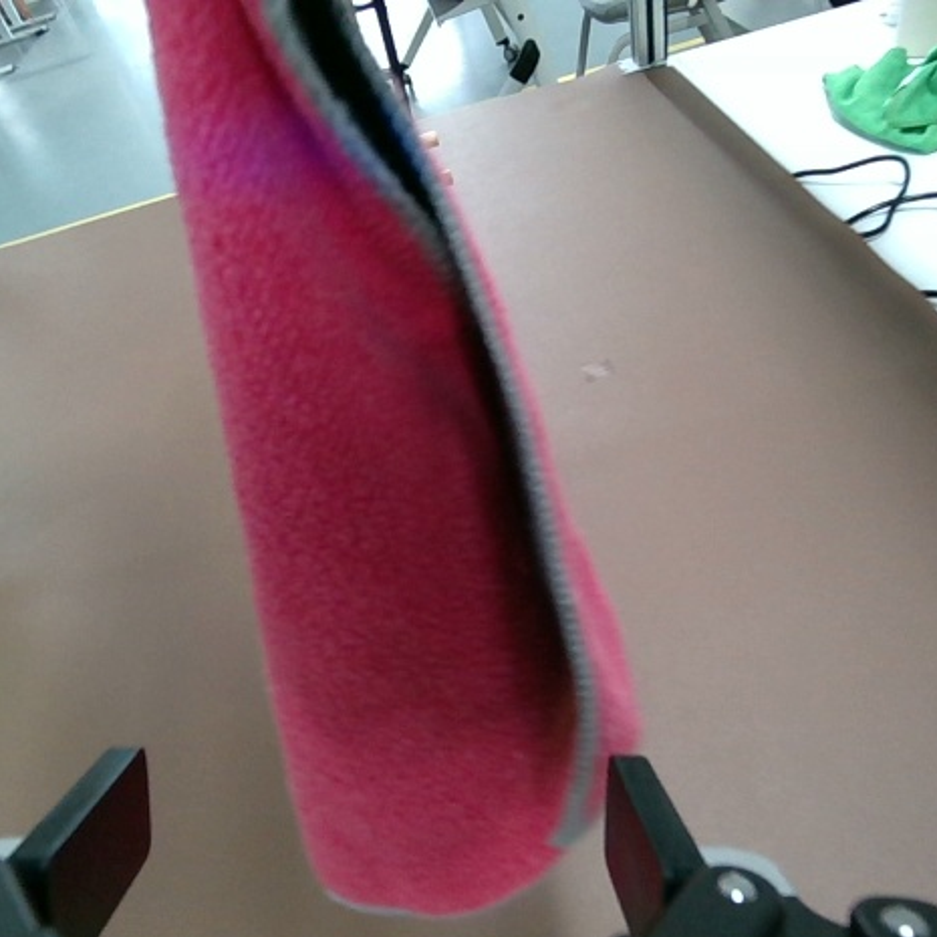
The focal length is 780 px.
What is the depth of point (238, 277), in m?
0.140
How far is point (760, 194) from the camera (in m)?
0.821
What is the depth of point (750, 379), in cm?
63.8
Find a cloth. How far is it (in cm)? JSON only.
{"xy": [391, 502], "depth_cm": 16.4}
